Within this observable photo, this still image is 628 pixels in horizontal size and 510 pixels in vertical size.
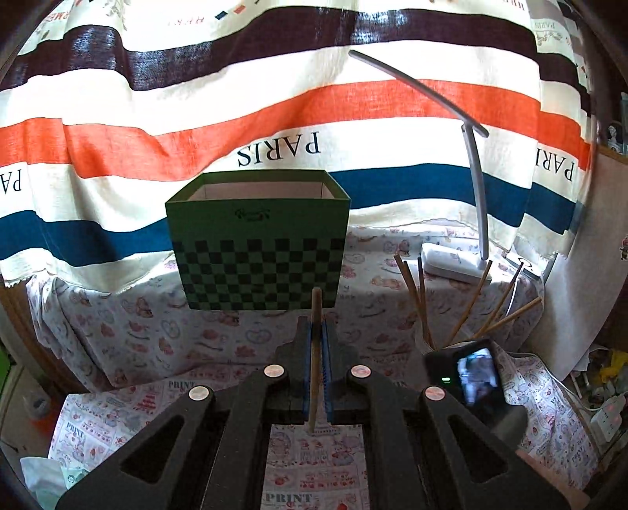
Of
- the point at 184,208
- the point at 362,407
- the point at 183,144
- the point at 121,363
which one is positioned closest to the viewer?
the point at 362,407

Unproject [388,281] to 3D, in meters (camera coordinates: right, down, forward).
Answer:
(0.107, 0.027, 0.328)

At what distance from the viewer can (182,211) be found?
0.191 metres

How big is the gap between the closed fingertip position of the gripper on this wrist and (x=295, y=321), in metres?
0.184

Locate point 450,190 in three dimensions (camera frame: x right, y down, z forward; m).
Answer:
(0.232, -0.120, 0.345)

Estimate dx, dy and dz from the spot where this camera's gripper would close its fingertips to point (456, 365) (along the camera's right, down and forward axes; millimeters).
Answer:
(116, 48, 24)

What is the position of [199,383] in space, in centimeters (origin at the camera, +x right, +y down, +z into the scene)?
(-17.4, 18.7, 30.8)

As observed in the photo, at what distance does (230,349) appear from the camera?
32.2 cm

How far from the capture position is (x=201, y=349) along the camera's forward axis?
31.5 centimetres

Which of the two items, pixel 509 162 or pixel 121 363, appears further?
pixel 121 363

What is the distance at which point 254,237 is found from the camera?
215mm

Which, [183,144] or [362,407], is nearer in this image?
[362,407]

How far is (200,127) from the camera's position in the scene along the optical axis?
0.701ft

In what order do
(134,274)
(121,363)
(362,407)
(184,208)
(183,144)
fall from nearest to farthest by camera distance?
(362,407)
(184,208)
(183,144)
(134,274)
(121,363)

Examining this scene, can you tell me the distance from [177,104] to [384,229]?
0.351m

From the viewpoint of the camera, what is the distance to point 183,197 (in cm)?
22.9

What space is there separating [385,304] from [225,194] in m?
0.270

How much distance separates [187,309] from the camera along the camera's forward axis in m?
0.275

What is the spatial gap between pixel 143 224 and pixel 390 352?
0.422 meters

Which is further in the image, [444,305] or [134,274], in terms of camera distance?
[444,305]

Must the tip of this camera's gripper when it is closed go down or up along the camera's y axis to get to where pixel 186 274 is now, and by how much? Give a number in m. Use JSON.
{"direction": "up", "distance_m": 0.022}

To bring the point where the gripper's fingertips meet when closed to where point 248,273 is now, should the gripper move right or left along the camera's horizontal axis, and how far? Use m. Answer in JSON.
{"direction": "left", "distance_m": 0.064}

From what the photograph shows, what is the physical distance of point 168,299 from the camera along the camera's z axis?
27.1 cm

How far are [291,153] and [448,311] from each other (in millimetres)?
352

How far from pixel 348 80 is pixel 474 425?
0.390 meters

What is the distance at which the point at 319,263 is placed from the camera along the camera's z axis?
0.790 feet

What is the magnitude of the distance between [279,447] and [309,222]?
10.76 inches
